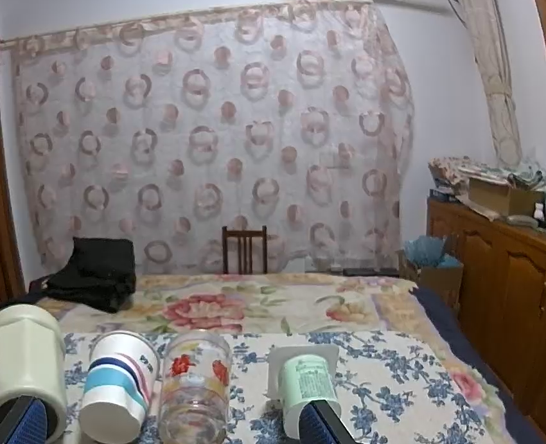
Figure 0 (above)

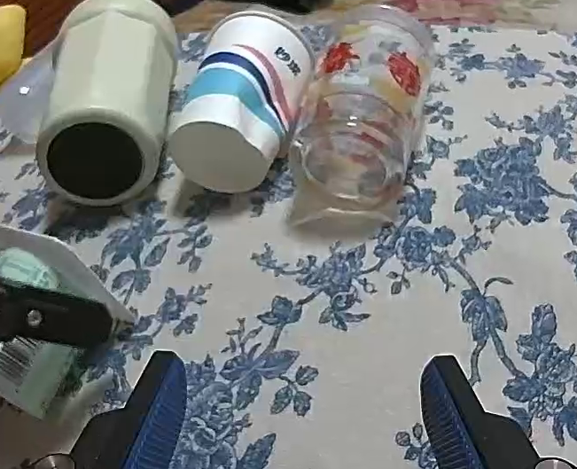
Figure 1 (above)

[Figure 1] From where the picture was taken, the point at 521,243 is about 22 centimetres away.
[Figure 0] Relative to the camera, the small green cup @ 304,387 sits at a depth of 28 centimetres.
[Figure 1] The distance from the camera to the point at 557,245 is 21 centimetres.
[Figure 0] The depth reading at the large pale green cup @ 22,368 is 25 centimetres.
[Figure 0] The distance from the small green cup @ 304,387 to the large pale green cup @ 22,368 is 23 centimetres.
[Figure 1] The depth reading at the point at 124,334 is 23 centimetres.
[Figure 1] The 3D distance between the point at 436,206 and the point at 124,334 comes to 15 centimetres.
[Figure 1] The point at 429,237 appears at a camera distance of 23 centimetres.
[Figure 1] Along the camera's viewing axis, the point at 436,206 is 24 centimetres out.
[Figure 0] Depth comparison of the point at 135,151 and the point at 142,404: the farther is the point at 135,151.
